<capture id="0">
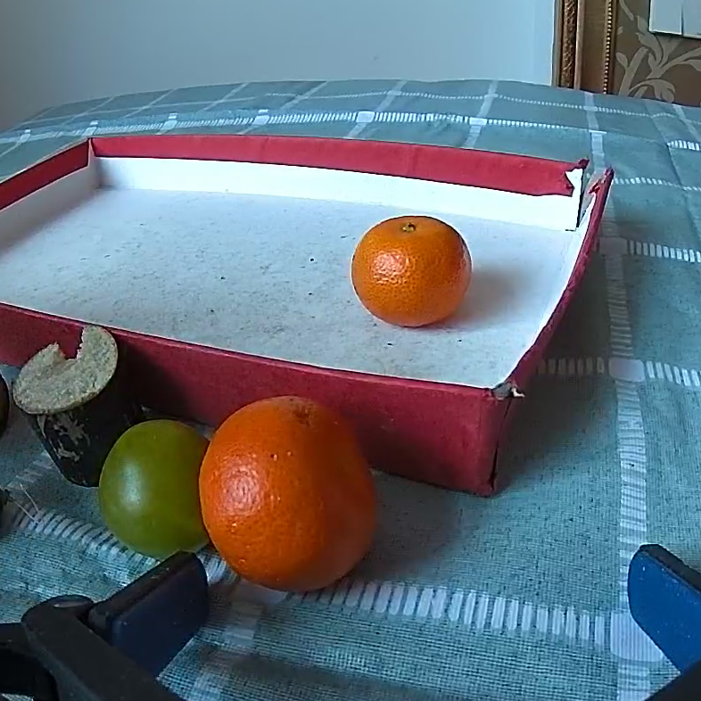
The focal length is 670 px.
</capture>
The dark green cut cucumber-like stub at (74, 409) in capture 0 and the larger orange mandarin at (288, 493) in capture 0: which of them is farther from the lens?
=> the dark green cut cucumber-like stub
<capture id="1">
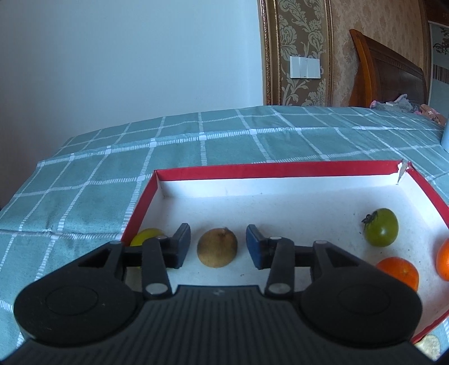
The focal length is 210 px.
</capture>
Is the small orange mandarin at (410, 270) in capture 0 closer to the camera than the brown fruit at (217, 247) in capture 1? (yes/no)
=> no
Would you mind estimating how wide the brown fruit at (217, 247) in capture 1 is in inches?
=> 1.2 inches
